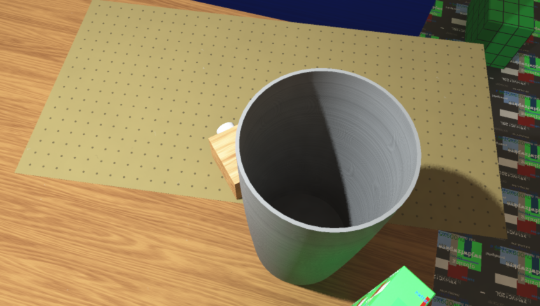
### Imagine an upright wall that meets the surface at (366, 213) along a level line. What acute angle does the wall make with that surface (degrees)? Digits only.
3

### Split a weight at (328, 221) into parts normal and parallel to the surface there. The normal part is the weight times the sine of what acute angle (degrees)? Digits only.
90

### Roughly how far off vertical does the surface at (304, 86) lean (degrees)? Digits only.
0

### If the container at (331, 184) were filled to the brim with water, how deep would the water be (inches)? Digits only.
7.8

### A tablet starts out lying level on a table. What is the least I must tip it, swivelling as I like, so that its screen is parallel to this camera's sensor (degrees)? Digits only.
27

